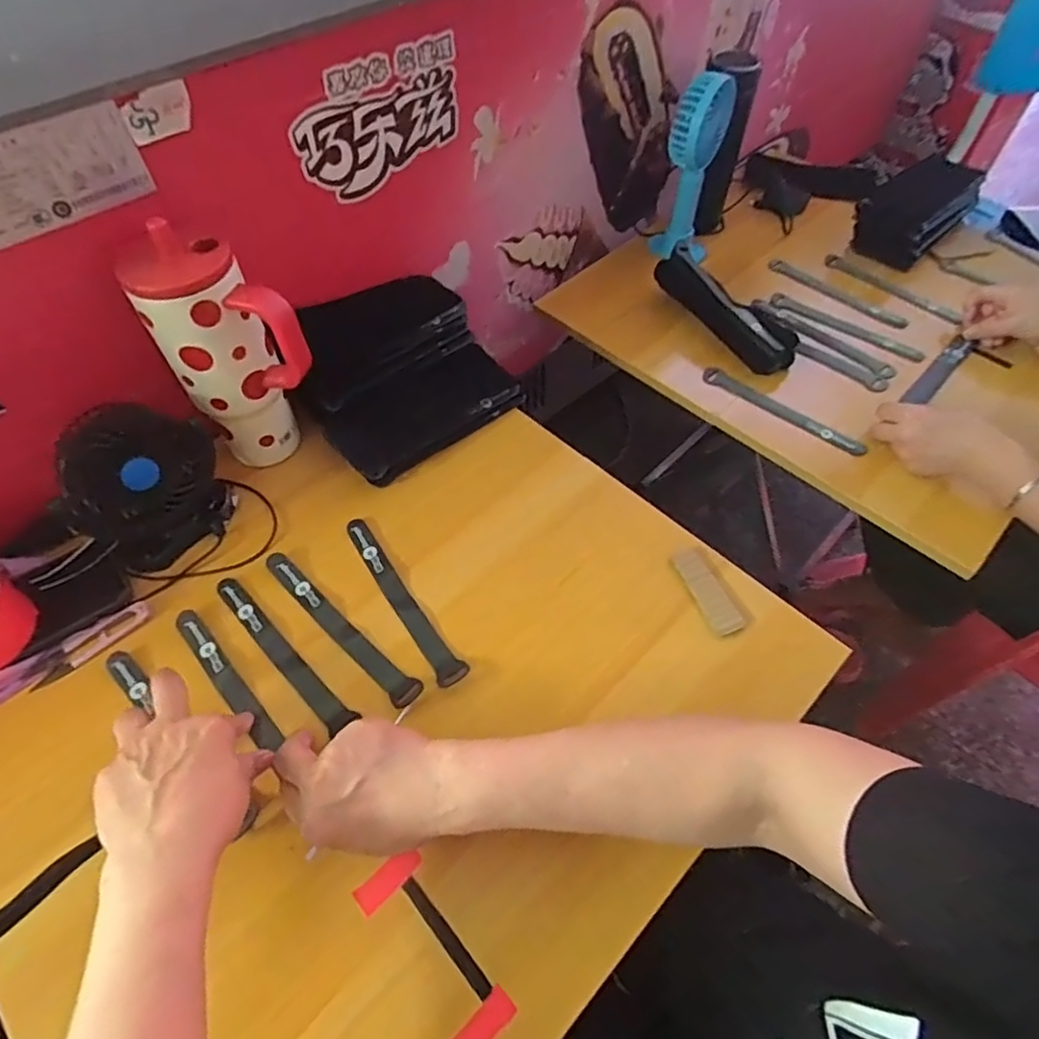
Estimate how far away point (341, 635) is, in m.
0.523
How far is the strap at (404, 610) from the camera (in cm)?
54.3
